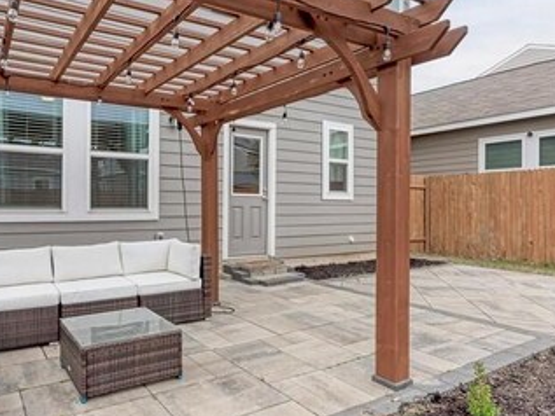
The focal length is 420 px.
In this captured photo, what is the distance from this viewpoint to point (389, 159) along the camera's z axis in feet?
10.8

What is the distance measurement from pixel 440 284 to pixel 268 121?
4018 millimetres

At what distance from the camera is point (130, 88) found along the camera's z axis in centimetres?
463

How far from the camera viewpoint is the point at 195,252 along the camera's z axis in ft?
15.4

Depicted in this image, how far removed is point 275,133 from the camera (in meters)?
8.15

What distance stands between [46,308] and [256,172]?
502 centimetres

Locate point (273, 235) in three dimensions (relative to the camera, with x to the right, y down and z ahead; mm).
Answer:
(-165, 512, 8226)

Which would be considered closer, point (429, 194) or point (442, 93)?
point (429, 194)

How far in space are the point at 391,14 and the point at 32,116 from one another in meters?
4.70

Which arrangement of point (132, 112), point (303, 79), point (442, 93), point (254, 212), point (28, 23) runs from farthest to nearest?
point (442, 93), point (254, 212), point (132, 112), point (303, 79), point (28, 23)

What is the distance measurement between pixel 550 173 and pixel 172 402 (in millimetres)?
9220

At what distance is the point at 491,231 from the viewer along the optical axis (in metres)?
10.4

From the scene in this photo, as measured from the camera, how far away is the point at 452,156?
12.6 m

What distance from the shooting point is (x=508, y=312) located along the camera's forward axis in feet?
18.9

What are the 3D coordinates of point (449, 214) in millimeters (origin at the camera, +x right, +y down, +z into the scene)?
(3972, 124, 11181)

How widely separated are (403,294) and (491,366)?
1.18 meters

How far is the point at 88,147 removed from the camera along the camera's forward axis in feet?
18.7

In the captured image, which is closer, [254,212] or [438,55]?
[438,55]

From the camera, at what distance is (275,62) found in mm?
4288

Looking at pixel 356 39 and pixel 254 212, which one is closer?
pixel 356 39

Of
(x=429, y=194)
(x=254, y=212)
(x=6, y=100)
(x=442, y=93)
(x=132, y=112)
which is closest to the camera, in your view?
(x=6, y=100)

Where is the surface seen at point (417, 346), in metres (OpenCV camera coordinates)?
(1.24, 1.30, 4.30)

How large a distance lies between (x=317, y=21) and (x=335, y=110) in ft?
20.9
